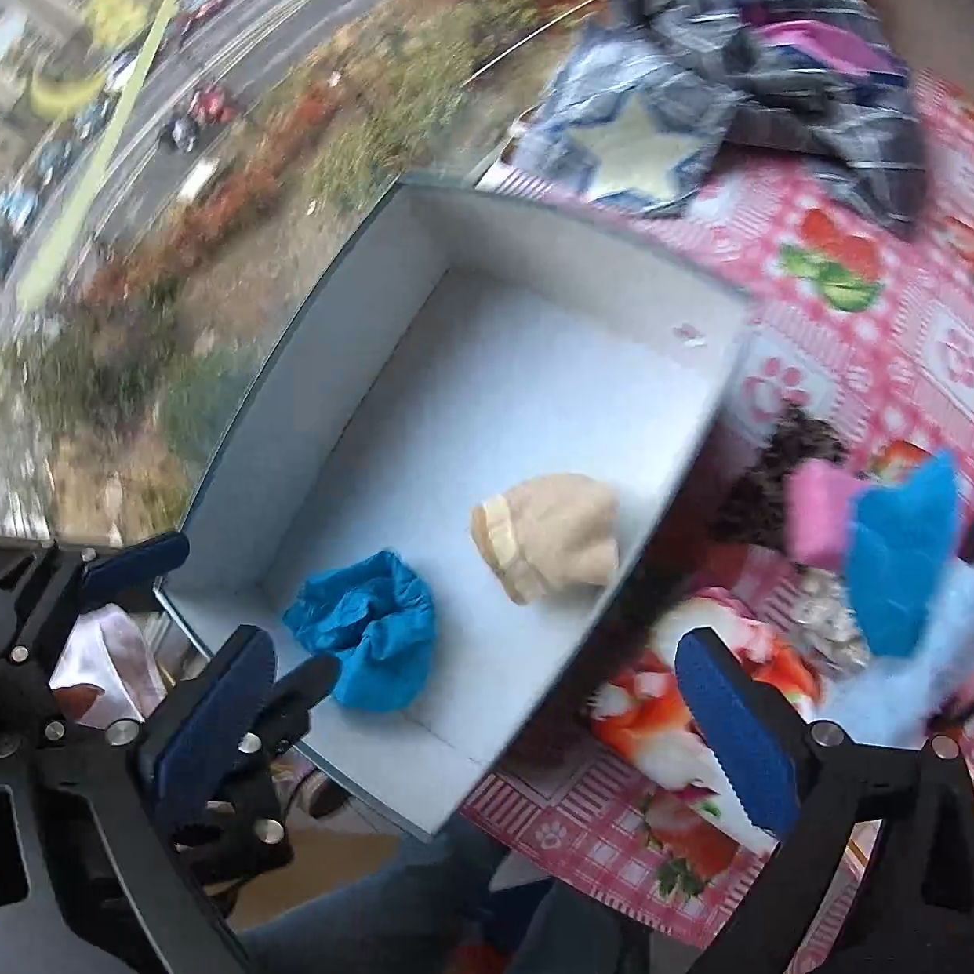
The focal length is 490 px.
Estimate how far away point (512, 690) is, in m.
0.265
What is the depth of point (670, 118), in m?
0.251
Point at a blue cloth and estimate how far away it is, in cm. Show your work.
Location: (371, 611)
Opposite edges: (333, 571), (416, 695)
Span in pixels = √((416 - 333)² + (695 - 571)²) = 149 px
Actual span ≈ 8.5 cm
Distance from the camera = focal length × actual span / span in pixels = 490 × 8.5 / 149 = 28.0 cm
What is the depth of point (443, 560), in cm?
28.9
